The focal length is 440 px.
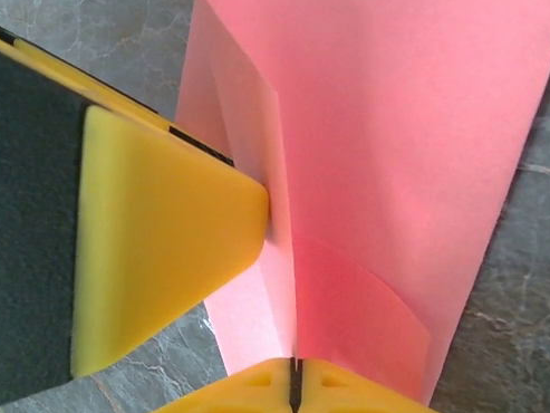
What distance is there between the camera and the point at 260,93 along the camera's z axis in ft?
0.36

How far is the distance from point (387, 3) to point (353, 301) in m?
0.06

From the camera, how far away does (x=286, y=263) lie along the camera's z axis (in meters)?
0.11

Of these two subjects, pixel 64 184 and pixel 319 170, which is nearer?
pixel 64 184

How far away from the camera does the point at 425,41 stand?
0.08m

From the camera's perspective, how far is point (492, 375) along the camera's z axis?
3.12 inches

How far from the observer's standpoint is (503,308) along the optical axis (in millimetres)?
77

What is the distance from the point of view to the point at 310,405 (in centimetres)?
6.9

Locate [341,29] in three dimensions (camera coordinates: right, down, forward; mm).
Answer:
(14, -38, 93)

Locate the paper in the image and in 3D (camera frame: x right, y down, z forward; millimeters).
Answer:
(406, 119), at (26, -17, 85)

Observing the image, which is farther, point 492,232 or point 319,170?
point 319,170

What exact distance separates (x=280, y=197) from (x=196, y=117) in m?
0.04

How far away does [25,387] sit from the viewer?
0.185ft

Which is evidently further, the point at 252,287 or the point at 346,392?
the point at 252,287

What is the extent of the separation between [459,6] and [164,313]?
2.84 inches

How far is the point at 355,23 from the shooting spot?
0.09 m

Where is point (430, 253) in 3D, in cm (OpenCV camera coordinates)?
(3.1, 0.9, 8.4)
